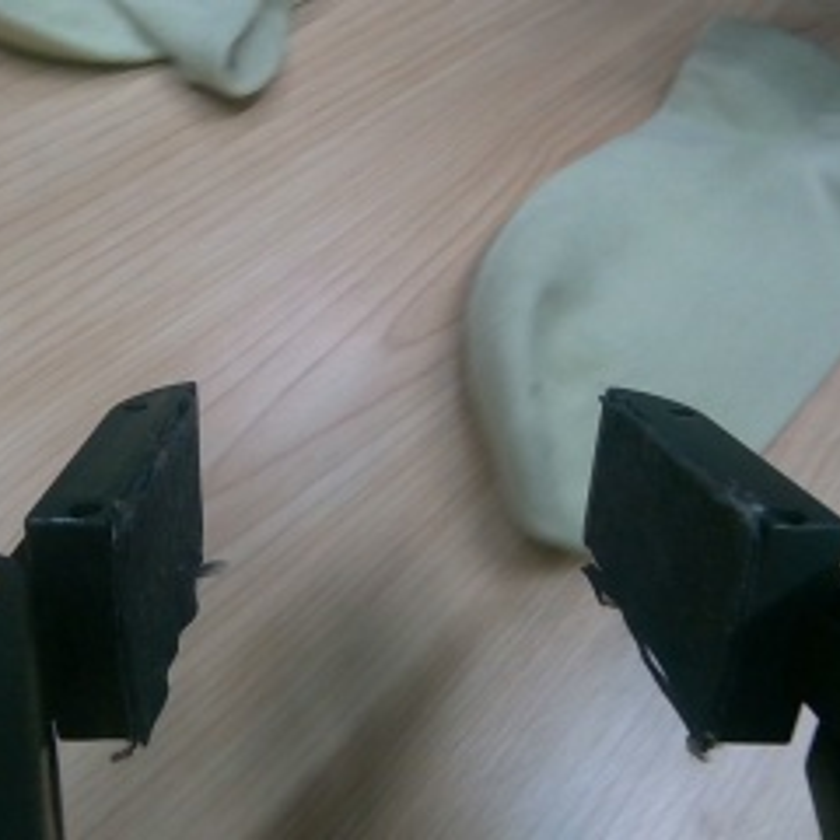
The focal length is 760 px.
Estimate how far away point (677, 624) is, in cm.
8.2
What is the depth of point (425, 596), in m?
0.132
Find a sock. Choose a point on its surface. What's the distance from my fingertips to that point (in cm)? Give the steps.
Where the fingertips would meet: pixel (394, 471), depth ~ 11.4 cm
Sock: pixel (691, 271), depth ~ 17.9 cm
Ahead = object depth - fingertip depth = 17.9 - 11.4 = 6.5 cm
Right of the fingertips ~ 7.6 cm
Down from the fingertips ~ -4.3 cm
Straight-line distance = sqrt(ahead**2 + right**2 + down**2) = sqrt(6.5**2 + 7.6**2 + (-4.3)**2) = 10.9 cm
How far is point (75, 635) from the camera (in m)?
0.072
